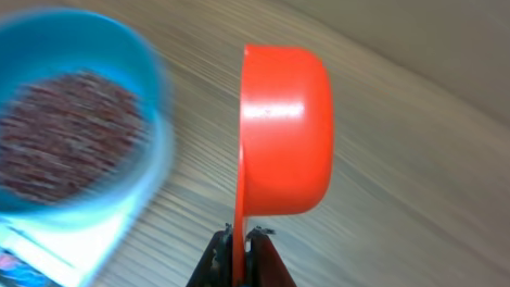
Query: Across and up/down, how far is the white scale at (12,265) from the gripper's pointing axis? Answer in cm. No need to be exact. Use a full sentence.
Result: In the gripper's own frame, pointing the fingers straight at the white scale at (12,265) calls for a shift of 19 cm left and 15 cm down.
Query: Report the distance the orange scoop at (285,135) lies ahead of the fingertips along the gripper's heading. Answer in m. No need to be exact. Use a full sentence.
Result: The fingertips would draw even with the orange scoop at (285,135) after a forward move of 0.02 m.
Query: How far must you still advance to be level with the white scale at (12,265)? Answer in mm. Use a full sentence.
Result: Moving straight along its axis, the tool tip reaches the level of the white scale at (12,265) after 131 mm.
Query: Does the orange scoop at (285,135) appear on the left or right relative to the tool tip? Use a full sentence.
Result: Horizontally, the orange scoop at (285,135) is offset from the gripper to the right.
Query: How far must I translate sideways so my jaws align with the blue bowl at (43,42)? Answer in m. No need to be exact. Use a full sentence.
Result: The left-right offset of the blue bowl at (43,42) with respect to the end effector is 0.18 m left.
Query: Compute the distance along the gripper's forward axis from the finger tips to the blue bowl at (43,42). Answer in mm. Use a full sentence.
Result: The gripper's remaining advance to be level with the blue bowl at (43,42) is 230 mm.
